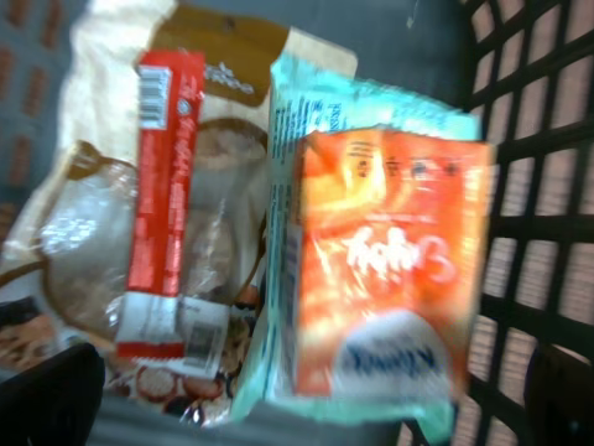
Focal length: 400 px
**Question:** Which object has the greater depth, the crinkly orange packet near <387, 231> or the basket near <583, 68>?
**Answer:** The basket.

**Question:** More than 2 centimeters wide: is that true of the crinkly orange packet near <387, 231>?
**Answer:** Yes.

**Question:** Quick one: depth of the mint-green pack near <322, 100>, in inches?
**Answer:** About 4.9 inches.

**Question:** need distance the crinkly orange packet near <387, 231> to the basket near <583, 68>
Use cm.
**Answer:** About 11.1 centimeters.

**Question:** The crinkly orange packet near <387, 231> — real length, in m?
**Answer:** About 0.075 meters.

